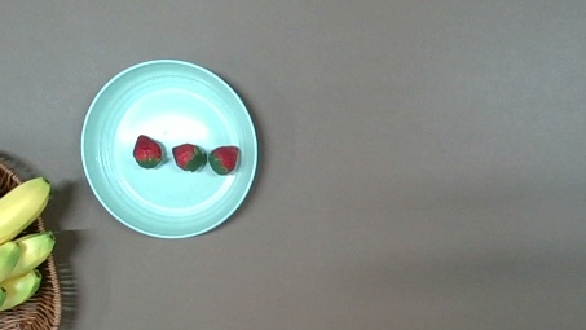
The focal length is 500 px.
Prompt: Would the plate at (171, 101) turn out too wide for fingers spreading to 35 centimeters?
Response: No

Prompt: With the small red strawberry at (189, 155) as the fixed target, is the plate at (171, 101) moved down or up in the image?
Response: Down

